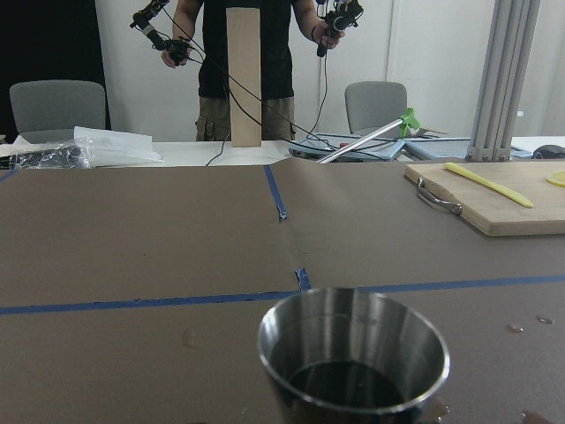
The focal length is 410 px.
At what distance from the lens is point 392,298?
33.1 cm

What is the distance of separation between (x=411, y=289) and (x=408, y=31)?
252.0cm

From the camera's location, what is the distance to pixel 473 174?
57.6cm

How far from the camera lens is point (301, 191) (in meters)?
0.573

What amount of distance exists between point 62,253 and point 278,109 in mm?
1345

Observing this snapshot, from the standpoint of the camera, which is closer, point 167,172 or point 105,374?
point 105,374

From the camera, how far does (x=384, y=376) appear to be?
151mm

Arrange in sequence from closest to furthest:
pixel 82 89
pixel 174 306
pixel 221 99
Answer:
1. pixel 174 306
2. pixel 221 99
3. pixel 82 89

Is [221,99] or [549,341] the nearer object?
[549,341]

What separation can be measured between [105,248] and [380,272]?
0.879ft

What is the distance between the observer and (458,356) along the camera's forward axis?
269 millimetres

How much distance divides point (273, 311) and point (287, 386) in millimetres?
30

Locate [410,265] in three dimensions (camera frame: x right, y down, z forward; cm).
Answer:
(11.8, 4.7, 38.1)

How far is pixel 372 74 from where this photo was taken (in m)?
2.554

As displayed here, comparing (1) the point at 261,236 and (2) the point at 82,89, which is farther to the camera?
(2) the point at 82,89

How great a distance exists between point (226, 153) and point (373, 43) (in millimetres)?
1688

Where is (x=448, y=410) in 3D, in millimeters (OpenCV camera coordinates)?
(92, 109, 228)

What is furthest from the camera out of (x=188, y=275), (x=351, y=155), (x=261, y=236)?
(x=351, y=155)

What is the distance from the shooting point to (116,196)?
54.7 centimetres

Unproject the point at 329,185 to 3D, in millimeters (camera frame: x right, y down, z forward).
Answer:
(68, -43, 599)

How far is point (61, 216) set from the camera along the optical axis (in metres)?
0.481

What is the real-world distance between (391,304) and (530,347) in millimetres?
188

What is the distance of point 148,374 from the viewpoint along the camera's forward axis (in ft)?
0.827
